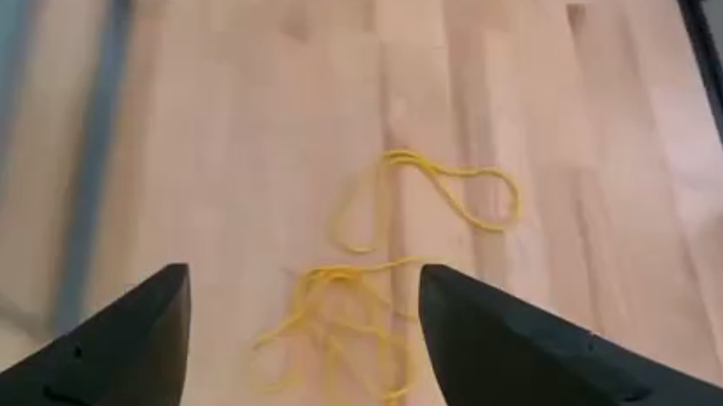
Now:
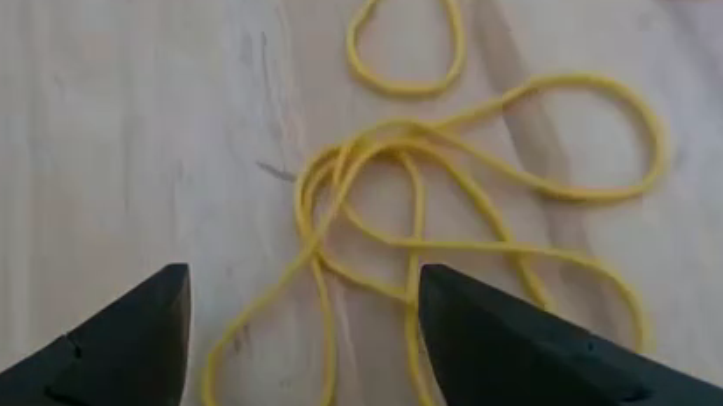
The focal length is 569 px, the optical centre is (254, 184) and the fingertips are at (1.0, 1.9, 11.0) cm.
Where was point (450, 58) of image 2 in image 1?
[374, 238]
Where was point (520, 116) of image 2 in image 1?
[397, 274]
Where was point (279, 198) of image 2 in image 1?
[288, 286]
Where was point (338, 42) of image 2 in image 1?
[329, 216]
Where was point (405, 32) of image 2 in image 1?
[359, 219]
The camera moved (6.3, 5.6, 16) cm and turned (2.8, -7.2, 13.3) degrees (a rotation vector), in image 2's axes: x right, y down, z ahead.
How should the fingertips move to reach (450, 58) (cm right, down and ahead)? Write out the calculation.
Same point in image 1: (374, 238)
Lens distortion: small
Without the rotation = (374, 238) rotated by (-2.8, 7.2, -13.3) degrees = (464, 230)
Parallax in y = 230 - 58 = 172 px
Pixels from centre = 230 - 184 = 46 px
Depth = (focal length · move down - pixels from centre · move ahead) / parallax = (569 · 5.6 - 46 · 16) / 172 = (3186.4 - 736) / 172 = 2450.4 / 172 = 14.2 cm
Right of the camera = (x - centre x) · depth / focal length = (450 - 254) · 14.2 / 569 = 4.9 cm
Down from the camera = (y - centre y) · depth / focal length = (58 - 184) · 14.2 / 569 = -3.1 cm
Offset = (right, down, depth) - fingertips = (4.9, -3.1, 14.2) - (1.0, 1.9, 11.0) = (3.9, -5.0, 3.2) cm
Between the fingers? no
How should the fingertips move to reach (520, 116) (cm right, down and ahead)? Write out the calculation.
Same point in image 1: (397, 274)
Lens distortion: small
Without the rotation = (397, 274) rotated by (-2.8, 7.2, -13.3) degrees = (498, 261)
Parallax in y = 261 - 116 = 145 px
Pixels from centre = 261 - 184 = 77 px
Depth = (focal length · move down - pixels from centre · move ahead) / parallax = (569 · 5.6 - 77 · 16) / 145 = (3186.4 - 1232) / 145 = 1954.4 / 145 = 13.5 cm
Right of the camera = (x - centre x) · depth / focal length = (520 - 254) · 13.5 / 569 = 6.3 cm
Down from the camera = (y - centre y) · depth / focal length = (116 - 184) · 13.5 / 569 = -1.6 cm
Offset = (right, down, depth) - fingertips = (6.3, -1.6, 13.5) - (1.0, 1.9, 11.0) = (5.3, -3.5, 2.5) cm
Between the fingers? no
